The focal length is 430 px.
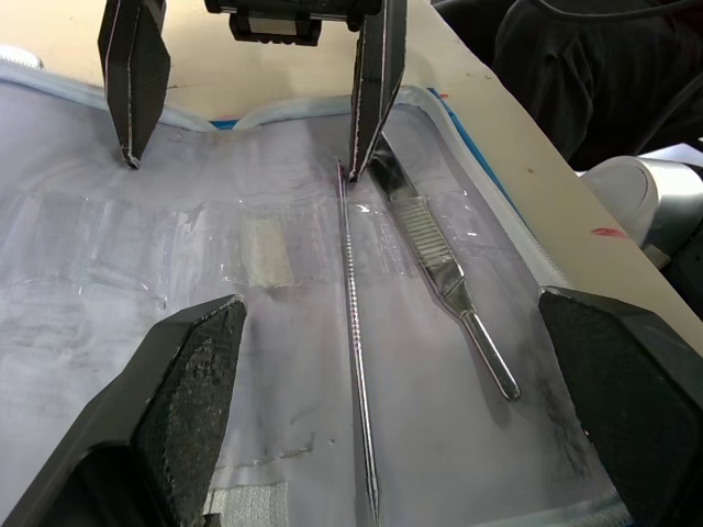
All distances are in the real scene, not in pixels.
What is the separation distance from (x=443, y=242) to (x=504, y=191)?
0.125ft

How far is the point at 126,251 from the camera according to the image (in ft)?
0.369

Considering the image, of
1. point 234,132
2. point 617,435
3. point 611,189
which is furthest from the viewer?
point 611,189

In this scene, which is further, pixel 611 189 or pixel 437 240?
pixel 611 189

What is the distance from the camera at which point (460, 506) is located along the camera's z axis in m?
0.075

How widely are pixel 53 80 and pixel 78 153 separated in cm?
4.7

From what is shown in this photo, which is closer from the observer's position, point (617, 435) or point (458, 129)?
point (617, 435)

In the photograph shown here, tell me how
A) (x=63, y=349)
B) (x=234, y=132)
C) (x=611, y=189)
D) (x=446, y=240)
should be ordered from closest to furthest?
(x=63, y=349) → (x=446, y=240) → (x=234, y=132) → (x=611, y=189)

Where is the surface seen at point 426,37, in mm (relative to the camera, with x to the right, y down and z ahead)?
(42, -128, 243)

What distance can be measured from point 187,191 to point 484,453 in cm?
11.1

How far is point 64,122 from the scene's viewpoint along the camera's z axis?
0.493ft

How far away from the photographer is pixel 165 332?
72 millimetres

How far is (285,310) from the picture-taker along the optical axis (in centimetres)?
10.6

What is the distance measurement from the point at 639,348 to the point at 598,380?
0.040 ft

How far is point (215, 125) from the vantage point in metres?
0.169

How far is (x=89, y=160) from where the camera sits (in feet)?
0.444

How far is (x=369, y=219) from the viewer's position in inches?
5.10

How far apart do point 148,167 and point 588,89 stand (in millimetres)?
683

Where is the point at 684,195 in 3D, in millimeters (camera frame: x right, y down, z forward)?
(223, -45, 284)

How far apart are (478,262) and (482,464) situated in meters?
0.053

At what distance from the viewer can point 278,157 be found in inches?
5.95

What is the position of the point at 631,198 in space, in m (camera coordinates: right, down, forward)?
(0.198, -0.046, 0.303)

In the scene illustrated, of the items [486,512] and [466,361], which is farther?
[466,361]
